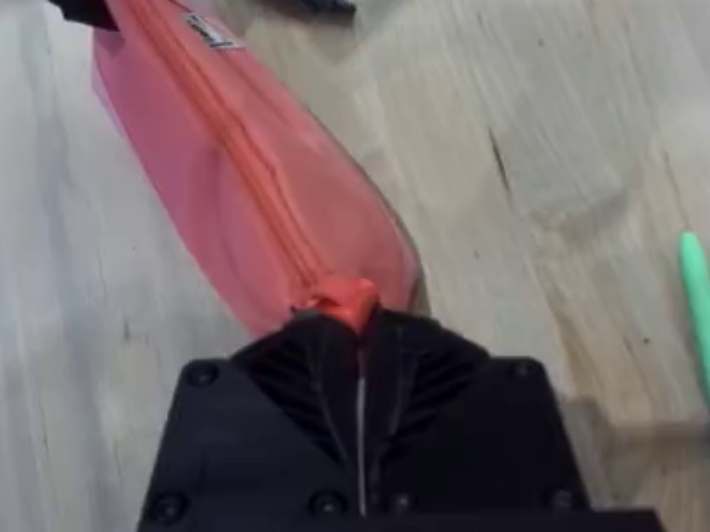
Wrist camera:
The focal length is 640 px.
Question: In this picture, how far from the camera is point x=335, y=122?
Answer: Point x=335, y=122 sits about 12.8 inches away.

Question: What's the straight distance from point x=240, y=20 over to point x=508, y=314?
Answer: It's about 8.4 inches.

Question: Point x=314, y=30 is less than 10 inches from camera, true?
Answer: nope

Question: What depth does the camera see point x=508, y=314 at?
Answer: Looks like 11.2 inches.

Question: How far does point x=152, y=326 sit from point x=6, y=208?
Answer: About 5.0 inches.

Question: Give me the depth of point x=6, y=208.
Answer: About 15.1 inches.

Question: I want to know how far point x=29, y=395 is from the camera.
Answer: 14.1 inches, roughly.

